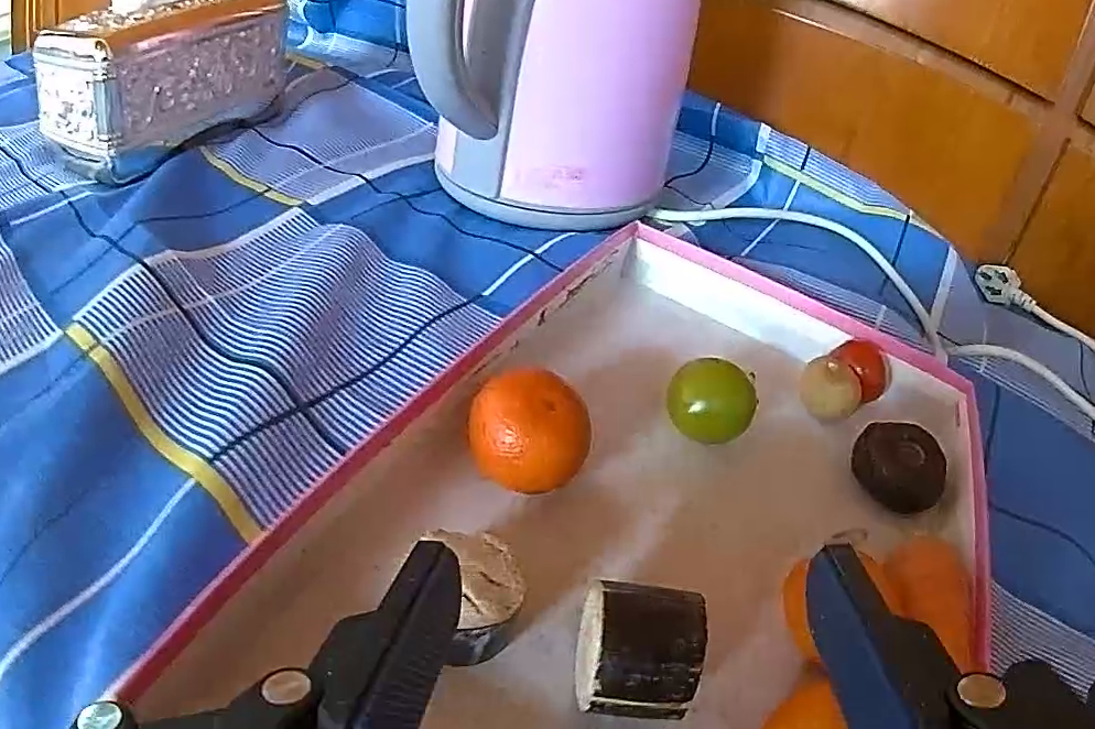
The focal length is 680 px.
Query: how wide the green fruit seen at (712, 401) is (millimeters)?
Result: 34 mm.
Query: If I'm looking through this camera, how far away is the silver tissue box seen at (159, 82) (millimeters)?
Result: 312 mm.
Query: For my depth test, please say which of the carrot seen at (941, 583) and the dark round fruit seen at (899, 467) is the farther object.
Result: The dark round fruit.
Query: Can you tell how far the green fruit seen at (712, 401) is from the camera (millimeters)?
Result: 239 mm.
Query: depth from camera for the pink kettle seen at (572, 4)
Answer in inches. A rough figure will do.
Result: 11 in.
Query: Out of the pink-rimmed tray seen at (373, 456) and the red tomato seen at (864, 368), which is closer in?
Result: The pink-rimmed tray.
